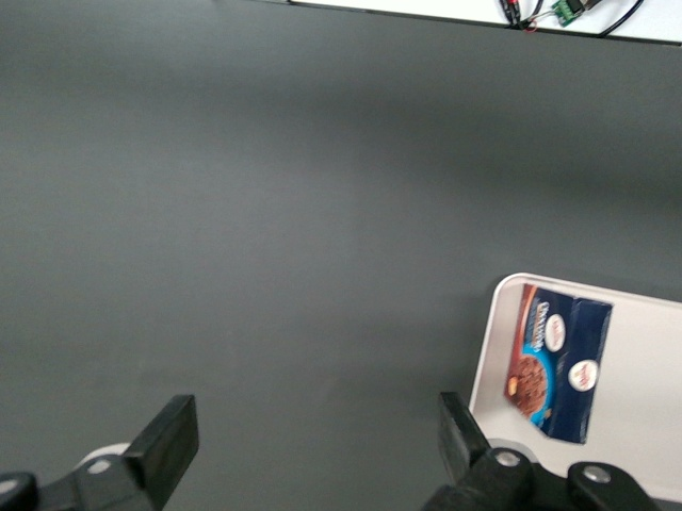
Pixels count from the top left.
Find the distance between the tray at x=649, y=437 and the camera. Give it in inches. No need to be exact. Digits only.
21
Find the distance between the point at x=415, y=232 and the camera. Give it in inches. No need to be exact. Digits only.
21
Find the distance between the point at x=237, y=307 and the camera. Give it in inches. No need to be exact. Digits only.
21
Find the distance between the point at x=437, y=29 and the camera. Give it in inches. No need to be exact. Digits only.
20
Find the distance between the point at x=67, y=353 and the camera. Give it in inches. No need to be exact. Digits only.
21
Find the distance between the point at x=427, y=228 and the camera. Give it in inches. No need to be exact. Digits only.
21
